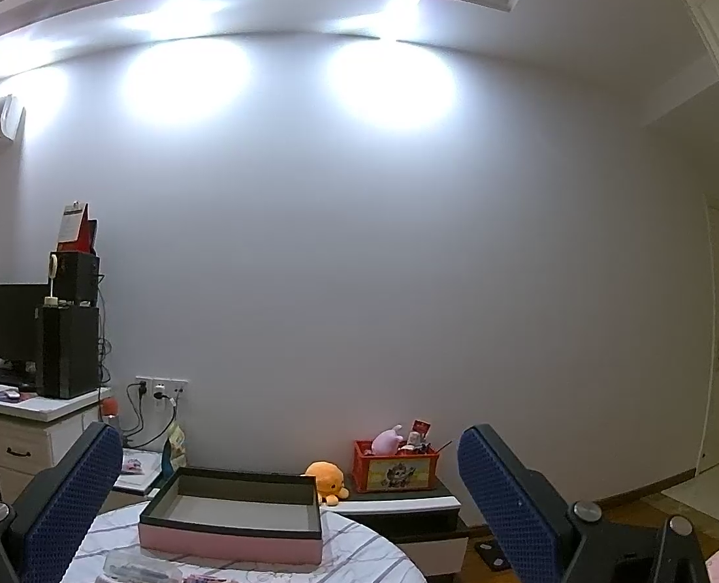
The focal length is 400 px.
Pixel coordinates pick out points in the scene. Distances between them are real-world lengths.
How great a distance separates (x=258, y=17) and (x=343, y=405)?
192.2 centimetres

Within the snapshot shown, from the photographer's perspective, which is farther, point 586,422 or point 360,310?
point 586,422

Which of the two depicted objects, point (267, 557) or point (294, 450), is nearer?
point (267, 557)

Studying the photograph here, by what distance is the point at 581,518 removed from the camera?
7.0 cm

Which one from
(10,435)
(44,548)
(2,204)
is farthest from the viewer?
(2,204)

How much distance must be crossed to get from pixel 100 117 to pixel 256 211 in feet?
3.311

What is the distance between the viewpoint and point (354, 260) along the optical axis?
67.62 inches

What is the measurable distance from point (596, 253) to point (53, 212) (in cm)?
282.1

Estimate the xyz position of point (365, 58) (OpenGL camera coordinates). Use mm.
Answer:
(78, 1202, -1835)

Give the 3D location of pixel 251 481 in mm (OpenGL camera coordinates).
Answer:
(-199, -370, -697)

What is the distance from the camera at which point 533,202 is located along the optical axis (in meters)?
1.899

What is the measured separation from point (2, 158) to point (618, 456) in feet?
12.886

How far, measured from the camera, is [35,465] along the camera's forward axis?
0.931m

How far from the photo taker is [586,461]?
6.025 ft

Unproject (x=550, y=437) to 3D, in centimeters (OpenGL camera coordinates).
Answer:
(100.8, -71.8, -180.7)

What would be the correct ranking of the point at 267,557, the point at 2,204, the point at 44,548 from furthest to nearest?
the point at 2,204
the point at 267,557
the point at 44,548

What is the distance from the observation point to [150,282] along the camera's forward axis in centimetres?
156.4

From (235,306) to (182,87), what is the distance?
3.737ft

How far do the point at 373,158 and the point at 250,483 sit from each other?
148.5 cm

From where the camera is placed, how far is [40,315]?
115.7 cm

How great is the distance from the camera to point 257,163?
168.9 centimetres

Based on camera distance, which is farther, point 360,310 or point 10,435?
point 360,310

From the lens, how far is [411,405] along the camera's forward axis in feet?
5.599
